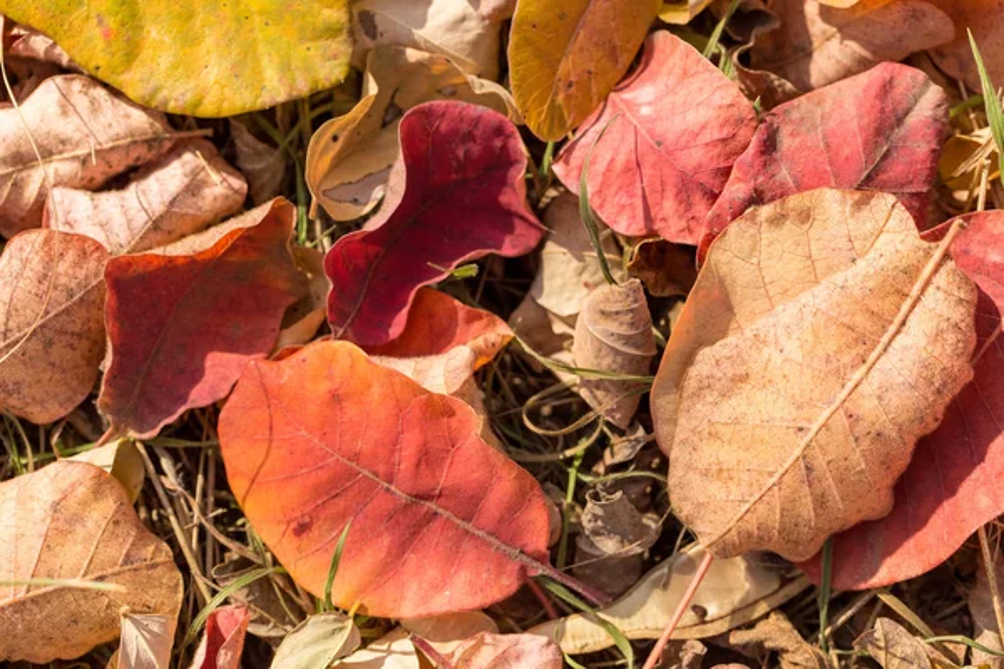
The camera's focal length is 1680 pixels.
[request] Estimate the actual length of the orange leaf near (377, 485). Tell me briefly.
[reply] It's about 5.7 cm long.
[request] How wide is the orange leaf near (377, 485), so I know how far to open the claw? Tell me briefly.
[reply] Probably around 3.5 cm.
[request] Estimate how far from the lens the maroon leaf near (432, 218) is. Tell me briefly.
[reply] Roughly 26.6 cm.
